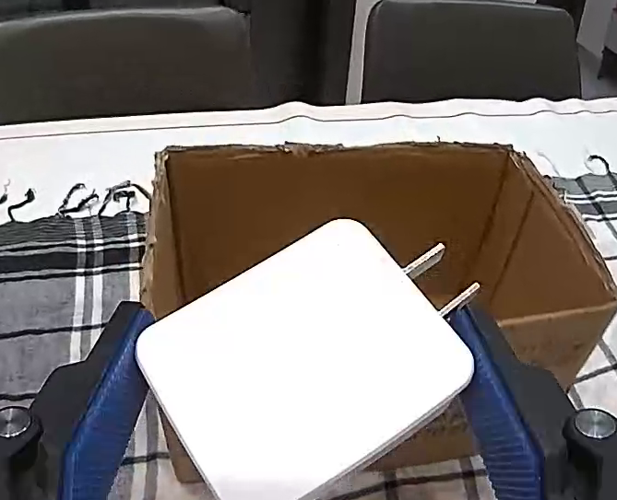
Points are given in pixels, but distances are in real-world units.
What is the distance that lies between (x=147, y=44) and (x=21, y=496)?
64.4 centimetres

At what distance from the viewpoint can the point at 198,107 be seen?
663 mm

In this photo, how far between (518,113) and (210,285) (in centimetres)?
51.6

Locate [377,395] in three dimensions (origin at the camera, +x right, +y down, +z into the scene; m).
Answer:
(0.012, 0.026, 0.100)

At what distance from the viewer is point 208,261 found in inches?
15.24

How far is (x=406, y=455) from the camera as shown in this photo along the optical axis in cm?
32.8

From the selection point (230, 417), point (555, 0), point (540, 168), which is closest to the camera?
point (230, 417)

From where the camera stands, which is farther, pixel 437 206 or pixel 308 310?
pixel 437 206

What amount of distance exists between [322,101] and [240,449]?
163.4 centimetres

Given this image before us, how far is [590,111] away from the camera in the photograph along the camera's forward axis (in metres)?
0.744

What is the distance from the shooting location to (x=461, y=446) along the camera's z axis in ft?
1.095

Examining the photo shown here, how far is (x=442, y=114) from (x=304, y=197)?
0.404 metres

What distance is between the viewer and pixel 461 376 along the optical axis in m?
0.100

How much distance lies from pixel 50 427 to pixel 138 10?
0.649 metres

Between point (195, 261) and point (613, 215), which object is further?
point (613, 215)

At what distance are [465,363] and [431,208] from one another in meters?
0.290

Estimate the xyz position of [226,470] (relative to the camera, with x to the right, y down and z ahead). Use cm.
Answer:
(-1.4, 3.9, 9.3)

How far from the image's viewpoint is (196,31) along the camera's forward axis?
0.631 metres

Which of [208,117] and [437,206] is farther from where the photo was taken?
[208,117]

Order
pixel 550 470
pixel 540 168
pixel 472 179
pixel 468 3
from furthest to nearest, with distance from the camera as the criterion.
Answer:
pixel 468 3 > pixel 540 168 > pixel 472 179 > pixel 550 470

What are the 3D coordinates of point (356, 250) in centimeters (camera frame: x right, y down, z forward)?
(1.0, 0.0, 11.3)

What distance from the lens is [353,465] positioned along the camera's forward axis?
9.4cm

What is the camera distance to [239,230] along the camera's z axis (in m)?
0.372
